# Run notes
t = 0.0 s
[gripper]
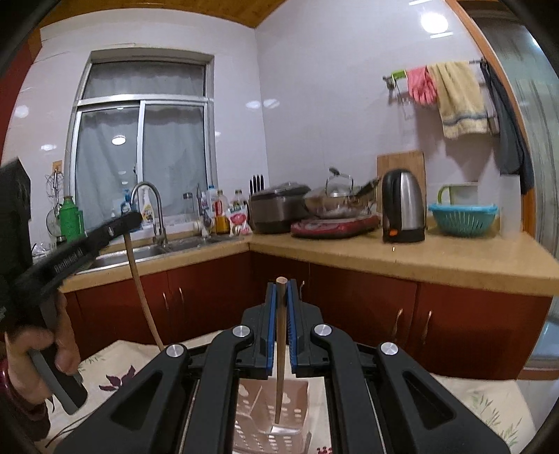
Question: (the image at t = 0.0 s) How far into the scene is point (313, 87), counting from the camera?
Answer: 1.161 meters

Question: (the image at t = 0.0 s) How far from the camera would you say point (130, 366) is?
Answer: 0.361 meters

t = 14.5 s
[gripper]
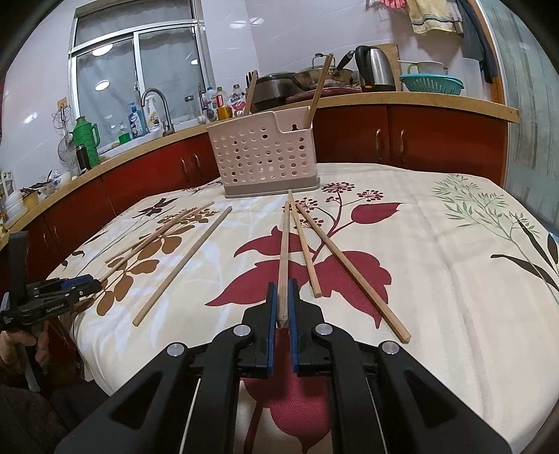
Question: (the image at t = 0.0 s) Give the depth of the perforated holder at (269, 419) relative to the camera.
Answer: 0.192 meters

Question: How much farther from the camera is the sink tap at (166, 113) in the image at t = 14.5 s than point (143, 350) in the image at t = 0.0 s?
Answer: 0.603 meters

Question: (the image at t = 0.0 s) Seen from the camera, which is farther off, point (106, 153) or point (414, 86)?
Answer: point (106, 153)

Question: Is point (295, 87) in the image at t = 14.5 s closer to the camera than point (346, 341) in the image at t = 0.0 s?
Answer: no

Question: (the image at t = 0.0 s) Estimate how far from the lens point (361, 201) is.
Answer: 0.804 meters

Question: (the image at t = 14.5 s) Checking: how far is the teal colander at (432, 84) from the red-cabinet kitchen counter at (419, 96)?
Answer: 0.309 meters

